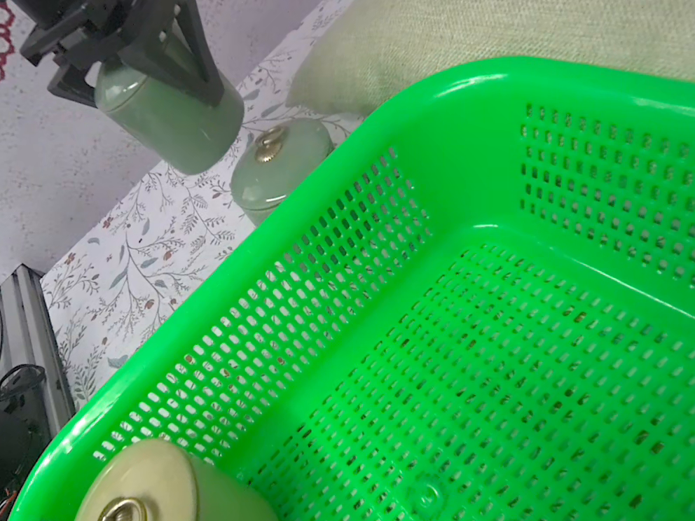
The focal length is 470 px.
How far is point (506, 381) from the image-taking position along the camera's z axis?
274 mm

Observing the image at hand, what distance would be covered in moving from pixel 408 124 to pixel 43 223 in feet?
1.815

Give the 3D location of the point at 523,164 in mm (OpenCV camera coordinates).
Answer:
(101, -52, 300)

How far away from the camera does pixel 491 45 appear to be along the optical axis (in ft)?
0.964

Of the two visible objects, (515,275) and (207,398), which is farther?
(515,275)

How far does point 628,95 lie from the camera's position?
23.5 centimetres

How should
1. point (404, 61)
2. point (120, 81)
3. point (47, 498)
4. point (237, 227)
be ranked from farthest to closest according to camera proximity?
point (237, 227) > point (404, 61) > point (120, 81) > point (47, 498)

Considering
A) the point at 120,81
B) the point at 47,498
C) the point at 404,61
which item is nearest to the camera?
the point at 47,498

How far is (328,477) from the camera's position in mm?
276

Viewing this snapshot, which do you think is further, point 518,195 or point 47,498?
point 518,195

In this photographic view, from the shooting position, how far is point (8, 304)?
0.551m

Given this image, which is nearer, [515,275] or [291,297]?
[291,297]

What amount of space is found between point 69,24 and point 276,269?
181mm

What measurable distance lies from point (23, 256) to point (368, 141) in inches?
22.31

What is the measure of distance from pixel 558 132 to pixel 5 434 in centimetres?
44.3

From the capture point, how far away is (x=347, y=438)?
28.7 cm

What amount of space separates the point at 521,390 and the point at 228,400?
0.551 feet

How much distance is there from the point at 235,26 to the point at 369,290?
0.513 metres

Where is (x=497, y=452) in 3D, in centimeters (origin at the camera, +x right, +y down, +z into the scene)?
(7.7, 9.5, 25.7)

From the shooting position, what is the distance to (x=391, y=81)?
1.137 feet

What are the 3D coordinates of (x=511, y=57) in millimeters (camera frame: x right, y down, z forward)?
(87, -103, 282)

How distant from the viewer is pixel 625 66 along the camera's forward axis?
24.6cm

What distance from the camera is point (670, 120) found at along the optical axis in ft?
0.738
